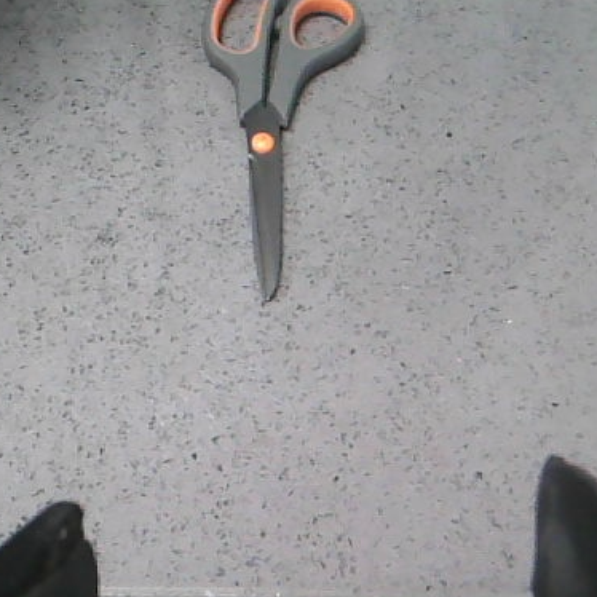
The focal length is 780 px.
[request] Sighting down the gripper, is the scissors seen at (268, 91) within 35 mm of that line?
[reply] no
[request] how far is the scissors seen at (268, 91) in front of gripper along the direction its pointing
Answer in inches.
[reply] approximately 11.4 in
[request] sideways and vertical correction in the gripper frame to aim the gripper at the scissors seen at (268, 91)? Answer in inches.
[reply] 0.9 in left; 1.9 in up
